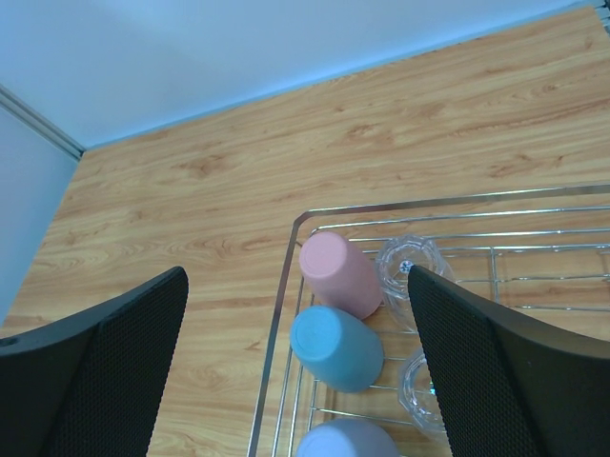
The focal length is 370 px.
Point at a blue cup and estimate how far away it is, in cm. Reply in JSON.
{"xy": [334, 345], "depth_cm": 31.7}
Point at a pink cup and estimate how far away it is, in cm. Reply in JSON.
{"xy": [337, 271], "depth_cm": 35.2}
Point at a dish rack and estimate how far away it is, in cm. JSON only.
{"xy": [528, 249], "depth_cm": 42.0}
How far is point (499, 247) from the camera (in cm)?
43.0
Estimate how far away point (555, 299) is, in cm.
38.5
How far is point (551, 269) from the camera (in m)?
0.400
